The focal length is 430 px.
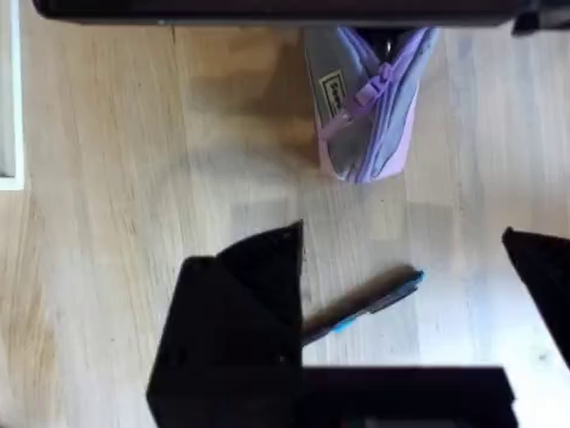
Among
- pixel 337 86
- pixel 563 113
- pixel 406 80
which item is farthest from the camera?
pixel 563 113

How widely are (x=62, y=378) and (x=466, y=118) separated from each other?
425mm

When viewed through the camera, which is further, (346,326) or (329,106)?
(346,326)

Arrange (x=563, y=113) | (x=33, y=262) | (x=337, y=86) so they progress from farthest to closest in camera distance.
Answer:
(x=33, y=262)
(x=563, y=113)
(x=337, y=86)

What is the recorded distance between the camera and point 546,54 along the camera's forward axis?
362 mm

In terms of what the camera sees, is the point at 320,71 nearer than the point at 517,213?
Yes

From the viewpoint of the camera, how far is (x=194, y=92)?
0.375 meters

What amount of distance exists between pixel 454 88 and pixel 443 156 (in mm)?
58

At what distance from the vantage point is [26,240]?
1.280 feet

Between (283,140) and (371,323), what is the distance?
179mm

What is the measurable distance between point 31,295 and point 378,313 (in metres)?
0.308

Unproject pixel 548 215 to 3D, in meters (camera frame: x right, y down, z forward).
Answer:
(0.232, 0.002, 0.371)

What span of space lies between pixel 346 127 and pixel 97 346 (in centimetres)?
28.9

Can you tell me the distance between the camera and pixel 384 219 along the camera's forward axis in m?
0.376

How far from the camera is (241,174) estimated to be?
378mm

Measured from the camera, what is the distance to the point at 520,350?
0.378 meters

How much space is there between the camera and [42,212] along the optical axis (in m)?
0.388

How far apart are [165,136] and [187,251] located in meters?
0.101

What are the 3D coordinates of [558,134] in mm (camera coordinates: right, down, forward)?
(238, -69, 365)

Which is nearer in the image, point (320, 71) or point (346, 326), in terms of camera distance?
point (320, 71)

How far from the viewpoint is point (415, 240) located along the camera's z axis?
0.376 meters

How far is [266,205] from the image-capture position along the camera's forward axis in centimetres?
37.9

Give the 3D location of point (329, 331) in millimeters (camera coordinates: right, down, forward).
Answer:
(39, 103, 377)
